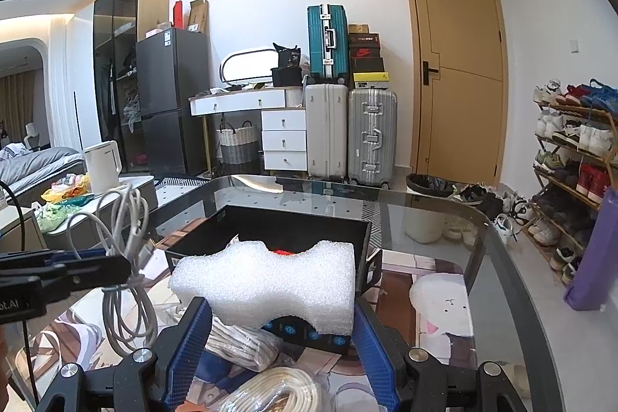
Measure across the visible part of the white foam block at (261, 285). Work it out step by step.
Real size ≈ 4.1 cm
Opposite edges: (259, 327), (264, 244)
Size in the image = √((264 − 259)² + (327 − 244)²) = 83 px
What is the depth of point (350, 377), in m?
0.193
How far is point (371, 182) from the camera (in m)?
1.875
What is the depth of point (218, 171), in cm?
235.3
